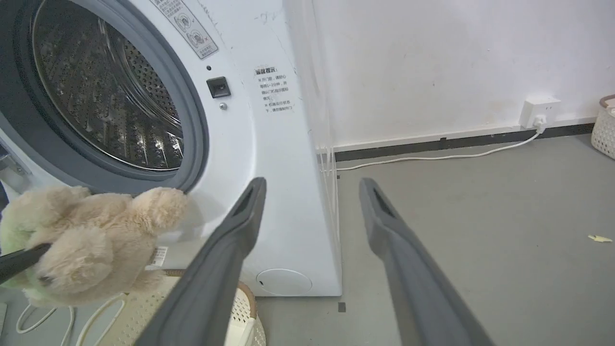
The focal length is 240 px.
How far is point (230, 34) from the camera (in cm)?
21.8
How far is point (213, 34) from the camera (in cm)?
23.5
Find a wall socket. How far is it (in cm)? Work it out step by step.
Position in the image: (540, 108)
Opposite edges: (521, 113), (558, 112)
Size in the image = √((558 - 521)² + (113 - 112)²) = 37 px
True size ≈ 10.8 cm
Depth = focal length × true size / size in the image = 240 × 10.8 / 37 = 70.1 cm
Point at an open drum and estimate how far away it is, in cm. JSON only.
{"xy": [106, 91], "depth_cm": 47.2}
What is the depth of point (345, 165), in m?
0.928
